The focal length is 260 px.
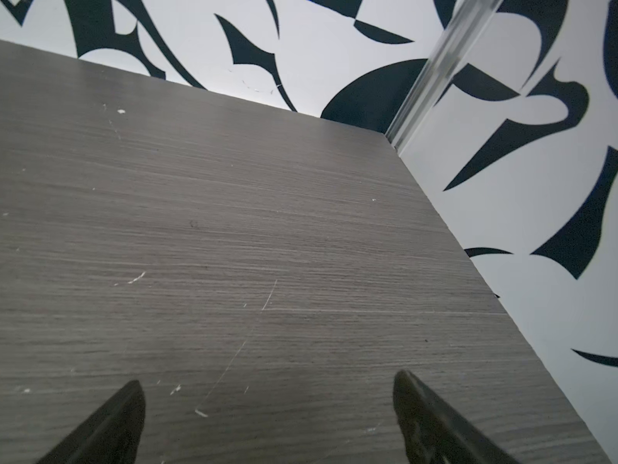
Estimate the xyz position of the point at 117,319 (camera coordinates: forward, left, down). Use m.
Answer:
(0.141, 0.115, 0.049)

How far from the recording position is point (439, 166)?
449 mm

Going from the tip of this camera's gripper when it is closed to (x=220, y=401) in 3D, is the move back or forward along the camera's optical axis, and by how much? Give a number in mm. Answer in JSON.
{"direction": "forward", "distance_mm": 43}

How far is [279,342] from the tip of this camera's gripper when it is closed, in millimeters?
79

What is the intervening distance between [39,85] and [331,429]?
0.429m

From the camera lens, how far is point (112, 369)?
126mm

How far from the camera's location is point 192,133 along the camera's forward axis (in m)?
0.295

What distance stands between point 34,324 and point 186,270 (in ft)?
0.278

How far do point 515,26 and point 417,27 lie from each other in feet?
0.390

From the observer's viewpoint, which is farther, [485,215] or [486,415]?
[485,215]

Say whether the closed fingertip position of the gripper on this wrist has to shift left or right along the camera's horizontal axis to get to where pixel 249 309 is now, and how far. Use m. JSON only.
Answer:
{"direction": "left", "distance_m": 0.029}

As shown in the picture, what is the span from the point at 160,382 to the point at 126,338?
3.2cm

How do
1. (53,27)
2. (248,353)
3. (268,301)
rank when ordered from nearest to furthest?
1. (248,353)
2. (268,301)
3. (53,27)

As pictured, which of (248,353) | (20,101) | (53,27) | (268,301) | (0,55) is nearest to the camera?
(248,353)

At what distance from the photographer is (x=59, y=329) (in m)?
0.127

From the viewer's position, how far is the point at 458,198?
0.413 m

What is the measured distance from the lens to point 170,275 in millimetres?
171

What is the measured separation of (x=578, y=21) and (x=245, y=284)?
1.383ft

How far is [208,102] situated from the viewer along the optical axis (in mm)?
360

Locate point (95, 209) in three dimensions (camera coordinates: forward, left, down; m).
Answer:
(0.182, 0.166, -0.016)

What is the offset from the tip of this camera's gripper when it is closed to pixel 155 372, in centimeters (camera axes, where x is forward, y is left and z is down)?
(3.9, 7.1, 2.2)

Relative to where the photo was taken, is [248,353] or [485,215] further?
[485,215]

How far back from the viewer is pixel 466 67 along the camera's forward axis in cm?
42.0

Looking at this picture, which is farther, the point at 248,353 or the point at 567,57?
the point at 567,57

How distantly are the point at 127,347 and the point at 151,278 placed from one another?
0.043 meters

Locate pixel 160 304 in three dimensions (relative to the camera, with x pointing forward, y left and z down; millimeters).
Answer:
(156, 96, 44)

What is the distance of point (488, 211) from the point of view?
0.374 metres
